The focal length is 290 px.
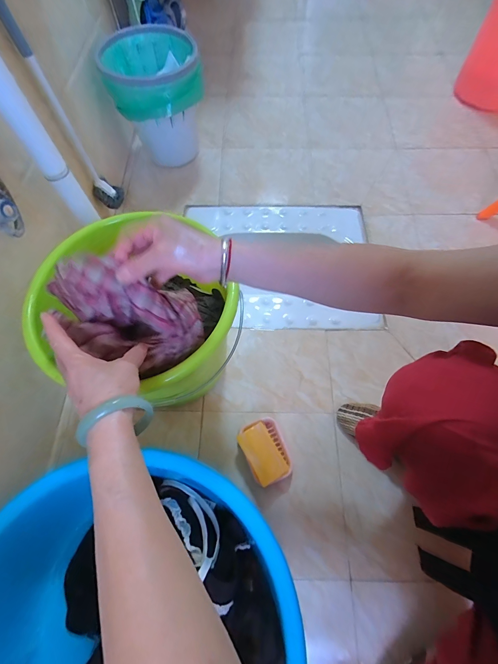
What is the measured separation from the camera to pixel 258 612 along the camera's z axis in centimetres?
41.0

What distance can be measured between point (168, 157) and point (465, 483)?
1.117m

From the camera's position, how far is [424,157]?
3.372 feet

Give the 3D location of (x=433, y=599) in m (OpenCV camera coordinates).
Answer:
(0.327, 0.474, 0.510)

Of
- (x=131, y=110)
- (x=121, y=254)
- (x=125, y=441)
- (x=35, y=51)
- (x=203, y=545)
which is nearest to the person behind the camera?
(x=125, y=441)

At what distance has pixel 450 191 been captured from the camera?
0.937 metres

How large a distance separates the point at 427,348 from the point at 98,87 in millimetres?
1091

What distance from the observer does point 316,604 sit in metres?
0.515

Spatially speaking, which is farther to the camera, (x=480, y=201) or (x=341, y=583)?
(x=480, y=201)

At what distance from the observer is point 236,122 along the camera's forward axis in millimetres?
1056

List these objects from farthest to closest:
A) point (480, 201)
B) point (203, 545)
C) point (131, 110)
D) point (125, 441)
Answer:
point (480, 201) → point (131, 110) → point (203, 545) → point (125, 441)

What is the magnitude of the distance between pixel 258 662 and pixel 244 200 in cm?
101.0

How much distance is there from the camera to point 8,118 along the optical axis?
18.07 inches

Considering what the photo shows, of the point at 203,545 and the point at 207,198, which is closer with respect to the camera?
the point at 203,545

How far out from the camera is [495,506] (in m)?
0.230

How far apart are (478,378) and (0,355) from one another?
0.648 meters

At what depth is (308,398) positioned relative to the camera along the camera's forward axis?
66.8 cm

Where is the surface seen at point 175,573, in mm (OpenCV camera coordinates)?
(-49, 163, 194)

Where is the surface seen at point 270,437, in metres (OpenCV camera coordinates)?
(0.044, 0.219, 0.598)

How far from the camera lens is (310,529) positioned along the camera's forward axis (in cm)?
56.9

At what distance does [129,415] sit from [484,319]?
35.4 cm

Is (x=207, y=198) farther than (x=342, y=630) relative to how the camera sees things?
Yes

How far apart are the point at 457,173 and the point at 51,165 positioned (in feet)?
3.930
